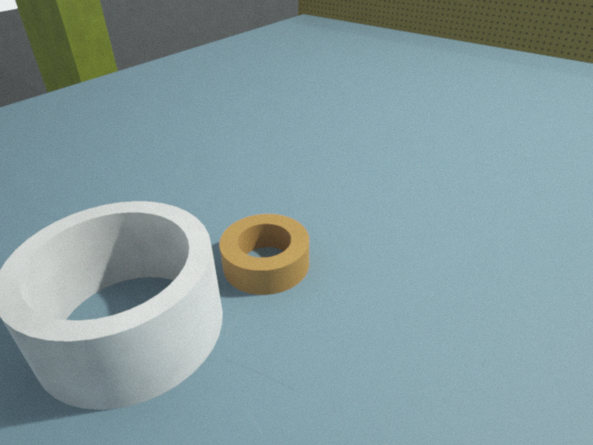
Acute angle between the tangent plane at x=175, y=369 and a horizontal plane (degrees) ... 90
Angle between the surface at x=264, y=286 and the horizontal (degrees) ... 90
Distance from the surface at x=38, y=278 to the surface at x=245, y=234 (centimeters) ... 11.3
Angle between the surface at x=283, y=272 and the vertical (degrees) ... 0
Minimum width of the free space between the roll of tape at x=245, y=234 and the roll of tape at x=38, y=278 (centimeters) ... 1.0
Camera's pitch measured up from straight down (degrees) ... 53
